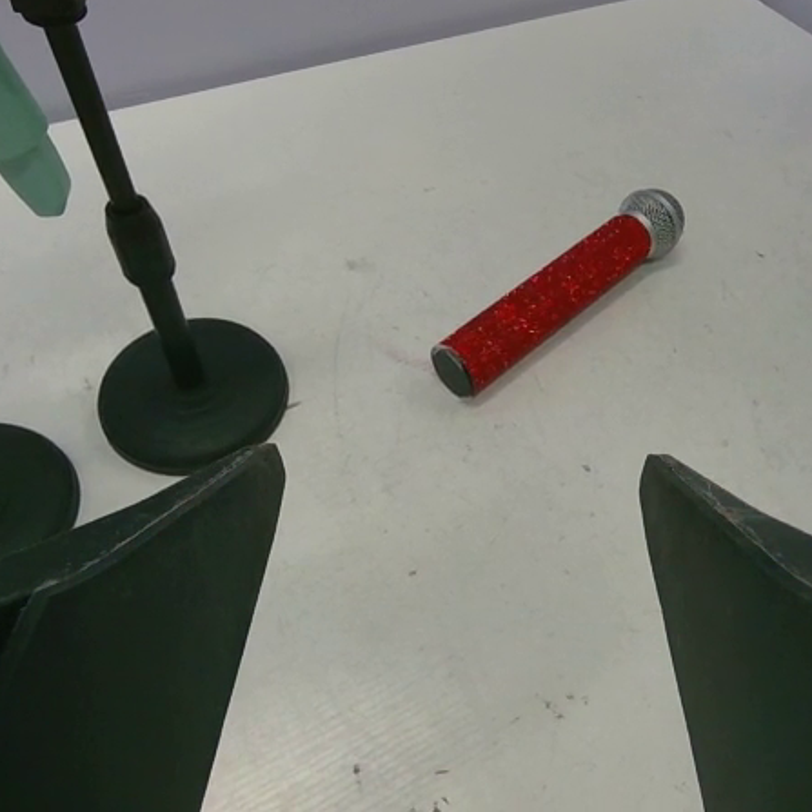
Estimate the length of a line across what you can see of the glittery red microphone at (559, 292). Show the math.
Actual size ~ 3.9 cm
Endpoints: (542, 269), (577, 315)
Size in the image = sqrt((577 - 542)**2 + (315 - 269)**2) = 58 px
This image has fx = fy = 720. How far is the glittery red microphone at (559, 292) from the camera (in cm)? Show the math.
Distance from the camera = focal length * actual size / size in the image = 720 * 3.9 / 58 = 48.4 cm
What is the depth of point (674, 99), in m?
0.693
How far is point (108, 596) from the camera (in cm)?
8.4
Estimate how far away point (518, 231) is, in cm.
55.7
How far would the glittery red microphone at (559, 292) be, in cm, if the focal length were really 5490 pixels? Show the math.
Distance from the camera = focal length * actual size / size in the image = 5490 * 3.9 / 58 = 369.2 cm
